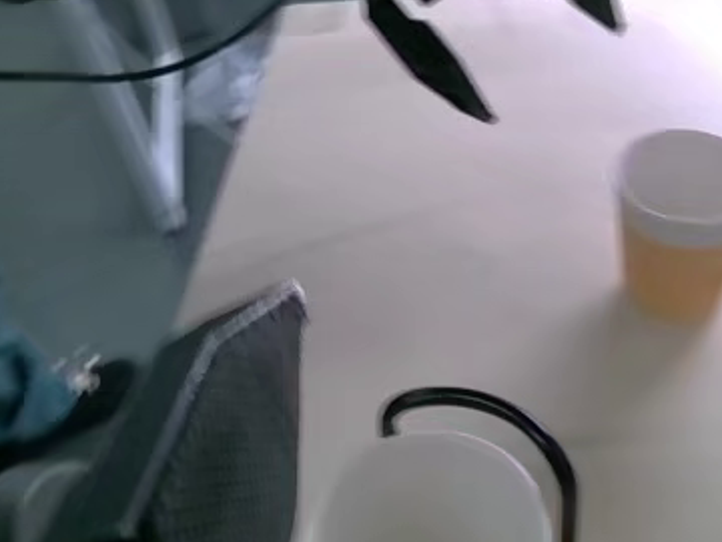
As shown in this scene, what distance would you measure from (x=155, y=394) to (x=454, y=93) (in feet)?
0.981

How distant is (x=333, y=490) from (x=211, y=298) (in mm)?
206

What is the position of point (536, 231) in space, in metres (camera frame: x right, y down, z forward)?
(0.102, -0.023, 0.451)

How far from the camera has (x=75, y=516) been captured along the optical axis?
0.067 metres

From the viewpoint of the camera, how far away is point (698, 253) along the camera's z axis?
354 mm

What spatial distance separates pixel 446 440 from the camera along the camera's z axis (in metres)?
0.263

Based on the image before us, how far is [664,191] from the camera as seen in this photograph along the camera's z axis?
37.7 centimetres

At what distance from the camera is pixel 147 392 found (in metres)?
0.077

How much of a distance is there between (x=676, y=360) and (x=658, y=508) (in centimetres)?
8.4

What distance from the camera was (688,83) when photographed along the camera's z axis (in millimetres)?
544

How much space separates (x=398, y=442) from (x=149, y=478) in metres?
0.204

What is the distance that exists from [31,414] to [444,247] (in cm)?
94.4

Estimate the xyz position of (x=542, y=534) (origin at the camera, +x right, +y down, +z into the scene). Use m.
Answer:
(0.056, 0.081, 0.242)

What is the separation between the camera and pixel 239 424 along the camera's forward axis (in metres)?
0.082

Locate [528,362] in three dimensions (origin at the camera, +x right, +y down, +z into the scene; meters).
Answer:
(0.083, 0.045, 0.389)

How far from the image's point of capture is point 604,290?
415 millimetres

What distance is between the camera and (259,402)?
0.088m
